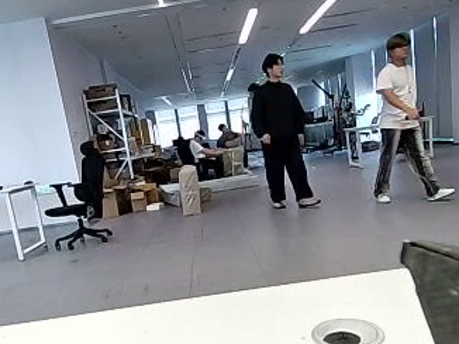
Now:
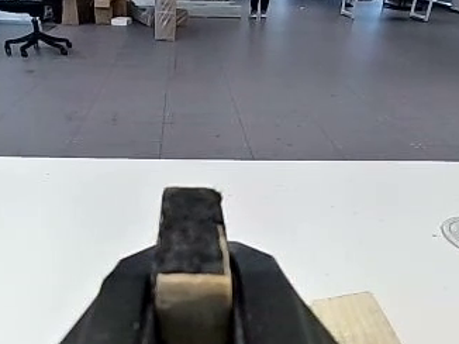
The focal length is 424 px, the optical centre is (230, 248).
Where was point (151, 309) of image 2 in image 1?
moved
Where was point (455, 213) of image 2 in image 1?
[329, 317]
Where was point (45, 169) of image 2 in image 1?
[14, 331]
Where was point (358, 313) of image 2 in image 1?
out of view
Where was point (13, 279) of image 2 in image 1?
out of view
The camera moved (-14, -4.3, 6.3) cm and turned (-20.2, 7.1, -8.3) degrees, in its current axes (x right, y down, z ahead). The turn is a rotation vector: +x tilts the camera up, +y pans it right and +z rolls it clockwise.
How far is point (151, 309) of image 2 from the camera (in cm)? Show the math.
Same point in image 1: it moved, so can't triangulate
Estimated depth: about 6.9 cm
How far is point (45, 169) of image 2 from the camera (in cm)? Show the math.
Same point in image 1: (14, 331)
Lens distortion: small
Without the rotation = (14, 331) rotated by (20.2, -7.1, 8.3) degrees = (-59, 142)
Parallax in x = -59 - 45 = -104 px
Pixels from centre = -59 - 230 = -289 px
Depth = (focal length * move right - pixels from centre * move ahead) / parallax = (424 * (-14) - (-289) * 6.3) / (-104) = (-5936 - (-1820.7)) / (-104) = -4115.3 / (-104) = 39.6 cm
